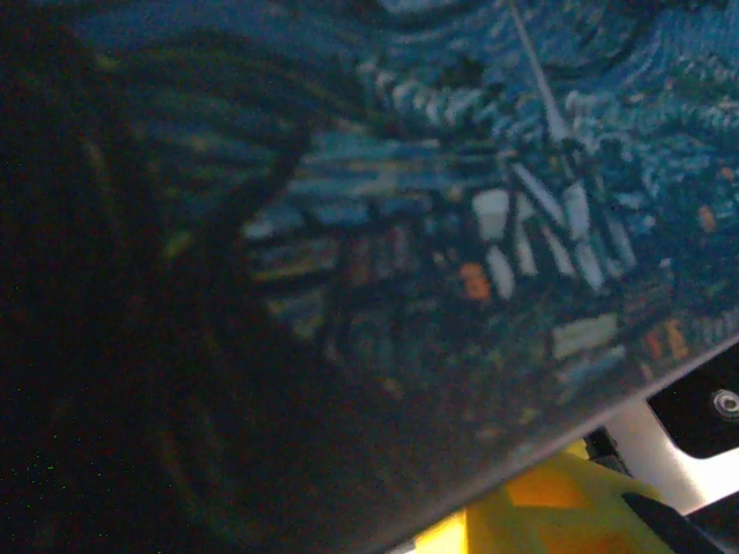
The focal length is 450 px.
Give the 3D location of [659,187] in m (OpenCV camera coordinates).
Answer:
(0.046, -0.014, 0.071)

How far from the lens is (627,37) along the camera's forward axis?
0.076 metres

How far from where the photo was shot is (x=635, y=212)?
0.068 meters

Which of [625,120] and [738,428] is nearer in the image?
[625,120]

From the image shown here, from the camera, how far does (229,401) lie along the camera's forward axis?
0.046 metres

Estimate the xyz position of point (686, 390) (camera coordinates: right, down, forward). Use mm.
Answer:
(104, 37, 146)

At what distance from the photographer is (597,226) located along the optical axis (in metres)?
0.065

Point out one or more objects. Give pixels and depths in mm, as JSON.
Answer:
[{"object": "dark tin", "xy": [462, 231], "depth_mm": 59}]

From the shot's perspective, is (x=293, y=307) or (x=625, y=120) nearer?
(x=293, y=307)

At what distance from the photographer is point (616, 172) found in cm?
6.9

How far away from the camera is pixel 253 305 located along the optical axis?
0.160 ft

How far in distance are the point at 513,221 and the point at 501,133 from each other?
13 mm

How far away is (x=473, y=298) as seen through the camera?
57mm

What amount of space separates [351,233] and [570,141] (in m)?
0.038

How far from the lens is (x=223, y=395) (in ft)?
0.151

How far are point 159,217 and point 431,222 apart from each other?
0.032m

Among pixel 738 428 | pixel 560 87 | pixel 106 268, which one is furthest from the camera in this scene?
pixel 738 428

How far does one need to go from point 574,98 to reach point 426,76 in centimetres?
2.5
